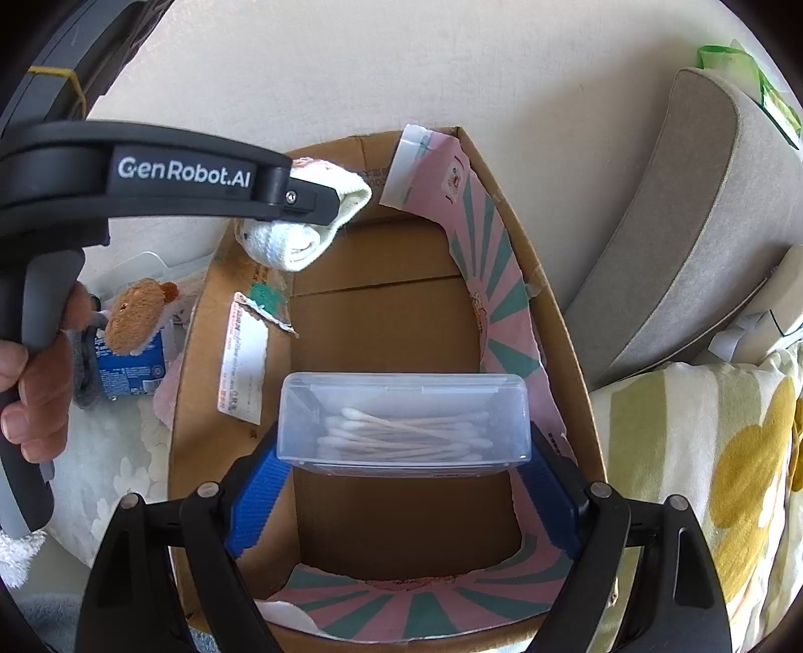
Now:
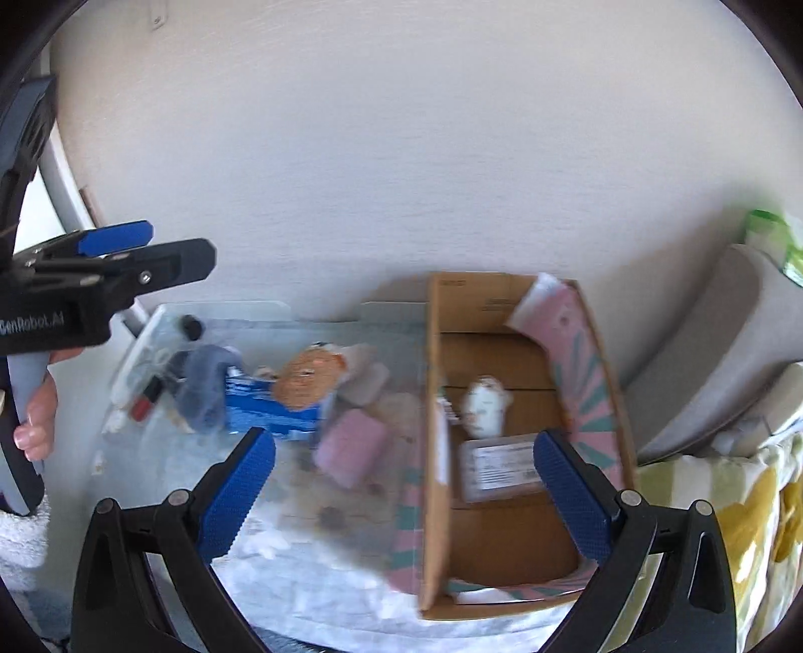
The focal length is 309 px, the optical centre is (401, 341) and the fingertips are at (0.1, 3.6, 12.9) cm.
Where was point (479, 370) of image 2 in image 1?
[353, 269]
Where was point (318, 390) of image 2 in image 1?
[136, 325]
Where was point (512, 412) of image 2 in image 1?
[396, 314]
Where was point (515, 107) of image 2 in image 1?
out of view
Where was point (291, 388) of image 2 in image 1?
[113, 329]
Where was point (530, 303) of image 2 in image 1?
[403, 168]
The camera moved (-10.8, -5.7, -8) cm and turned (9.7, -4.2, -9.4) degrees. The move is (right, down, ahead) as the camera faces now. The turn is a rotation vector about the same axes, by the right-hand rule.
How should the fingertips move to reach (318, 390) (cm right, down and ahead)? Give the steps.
Match in image 1: (136, 325)
Lens distortion: too large to triangulate
Depth by eye ≈ 26.1 cm
Right of the camera ≈ -7.3 cm
Down from the camera ≈ 4.3 cm
From the fingertips = (right, down, depth) − fingertips = (-7.3, 4.3, 26.1) − (0.1, 3.6, 12.9) = (-7.4, 0.7, 13.2) cm
Would the fingertips close on that exact spot? no
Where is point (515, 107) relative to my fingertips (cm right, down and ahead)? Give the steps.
Match in image 1: out of view, so can't triangulate
Depth by eye ≈ 19.1 cm
Right of the camera ≈ 9.6 cm
Down from the camera ≈ -19.8 cm
From the fingertips = (right, down, depth) − fingertips = (9.6, -19.8, 19.1) − (0.1, 3.6, 12.9) = (9.5, -23.4, 6.2) cm
Would the fingertips close on that exact spot? no
